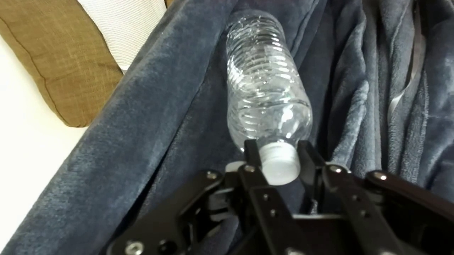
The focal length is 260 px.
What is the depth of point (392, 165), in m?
0.362
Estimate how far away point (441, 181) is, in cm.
32.5
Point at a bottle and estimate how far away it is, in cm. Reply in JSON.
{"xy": [270, 110], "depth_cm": 17.6}
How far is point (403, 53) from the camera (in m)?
0.435
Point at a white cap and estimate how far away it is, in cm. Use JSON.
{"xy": [279, 159], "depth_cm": 15.3}
